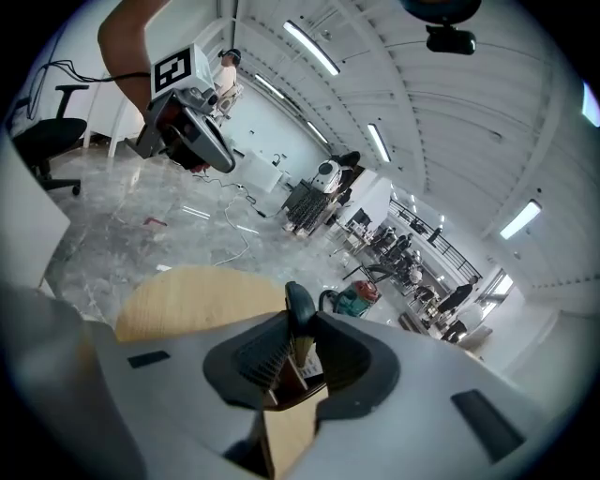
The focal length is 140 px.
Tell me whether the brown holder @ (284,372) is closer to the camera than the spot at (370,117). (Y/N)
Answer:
Y
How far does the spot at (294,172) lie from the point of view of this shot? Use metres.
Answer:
about 5.745 m
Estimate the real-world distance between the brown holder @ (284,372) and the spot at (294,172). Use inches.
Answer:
about 253.2 in
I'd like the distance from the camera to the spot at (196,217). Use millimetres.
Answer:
about 1045 mm
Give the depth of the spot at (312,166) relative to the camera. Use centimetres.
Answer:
about 576.3 cm
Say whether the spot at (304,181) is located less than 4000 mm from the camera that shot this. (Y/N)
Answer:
Y
